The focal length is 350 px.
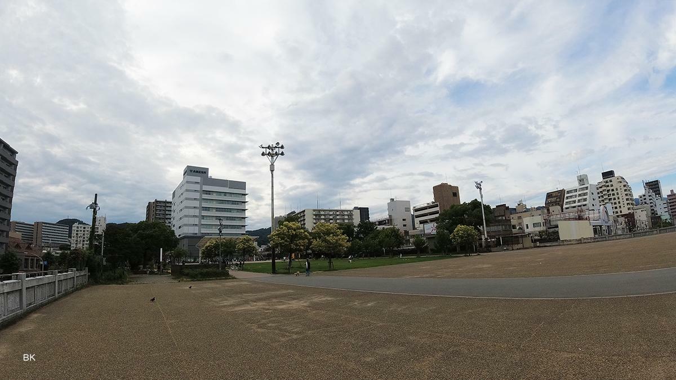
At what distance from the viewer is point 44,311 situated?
12.9m

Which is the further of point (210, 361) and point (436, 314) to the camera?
point (436, 314)

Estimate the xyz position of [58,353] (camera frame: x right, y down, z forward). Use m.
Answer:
(-5.26, 3.08, 6.53)

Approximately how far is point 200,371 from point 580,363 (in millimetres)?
5450

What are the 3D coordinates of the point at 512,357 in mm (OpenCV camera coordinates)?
(2622, 2517, 5211)

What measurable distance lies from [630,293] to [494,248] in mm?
73878

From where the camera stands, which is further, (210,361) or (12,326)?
(12,326)

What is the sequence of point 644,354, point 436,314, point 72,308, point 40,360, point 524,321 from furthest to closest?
point 72,308
point 436,314
point 524,321
point 40,360
point 644,354

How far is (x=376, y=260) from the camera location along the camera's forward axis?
62.4 meters

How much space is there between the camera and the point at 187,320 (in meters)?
9.80

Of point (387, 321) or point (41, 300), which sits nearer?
point (387, 321)

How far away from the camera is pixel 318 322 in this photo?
28.4ft

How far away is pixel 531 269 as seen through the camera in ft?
69.5

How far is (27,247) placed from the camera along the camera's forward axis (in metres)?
78.7

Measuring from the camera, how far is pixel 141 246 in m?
51.1

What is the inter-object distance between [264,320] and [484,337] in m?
5.63

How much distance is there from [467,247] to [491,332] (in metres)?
57.8

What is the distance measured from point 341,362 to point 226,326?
14.3ft

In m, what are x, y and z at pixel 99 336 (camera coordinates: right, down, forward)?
(-5.46, 3.36, 7.98)

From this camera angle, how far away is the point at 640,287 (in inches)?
416

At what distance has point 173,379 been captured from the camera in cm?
494

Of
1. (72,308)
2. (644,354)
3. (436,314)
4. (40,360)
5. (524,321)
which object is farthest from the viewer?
(72,308)

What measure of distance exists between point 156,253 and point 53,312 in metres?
62.1
